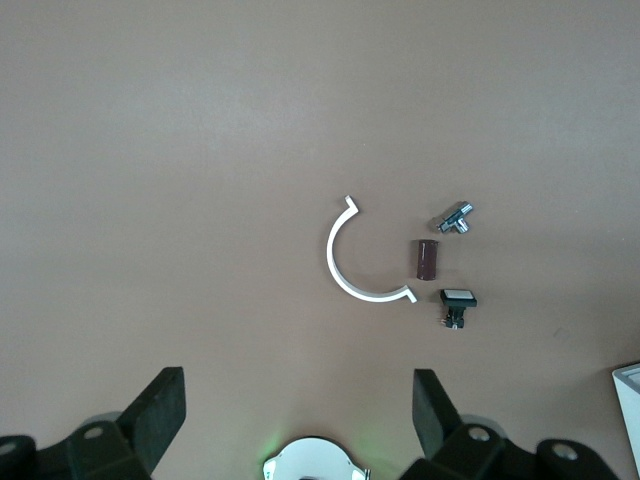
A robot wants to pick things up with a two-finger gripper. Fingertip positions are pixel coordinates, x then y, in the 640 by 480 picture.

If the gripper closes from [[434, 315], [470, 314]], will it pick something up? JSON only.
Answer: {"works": true}

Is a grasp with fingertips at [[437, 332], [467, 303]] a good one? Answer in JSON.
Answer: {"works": false, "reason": "finger_hits_object"}

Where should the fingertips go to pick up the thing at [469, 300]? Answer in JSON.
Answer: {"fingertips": [[431, 301], [481, 297]]}

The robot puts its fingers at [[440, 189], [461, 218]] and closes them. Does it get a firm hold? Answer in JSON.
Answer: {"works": false, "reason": "finger_hits_object"}

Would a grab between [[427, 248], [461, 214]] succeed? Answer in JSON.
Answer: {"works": false, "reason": "finger_hits_object"}

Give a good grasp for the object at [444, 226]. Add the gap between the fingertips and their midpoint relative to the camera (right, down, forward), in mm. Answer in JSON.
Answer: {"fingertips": [[446, 206], [467, 235]], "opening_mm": 57, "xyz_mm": [209, -36, 606]}

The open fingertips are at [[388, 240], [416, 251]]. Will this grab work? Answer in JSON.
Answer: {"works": false, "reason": "finger_hits_object"}

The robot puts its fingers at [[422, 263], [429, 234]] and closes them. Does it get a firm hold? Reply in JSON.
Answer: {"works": false, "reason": "finger_hits_object"}

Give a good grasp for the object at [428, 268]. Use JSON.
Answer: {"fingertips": [[411, 257], [440, 259]]}

